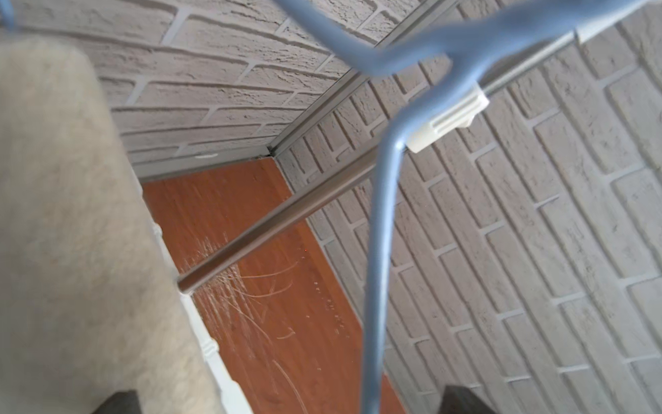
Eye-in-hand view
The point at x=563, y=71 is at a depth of 0.546 m.
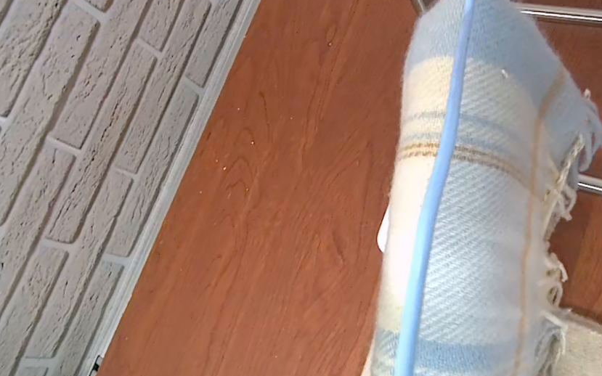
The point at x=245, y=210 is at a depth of 0.656 m.
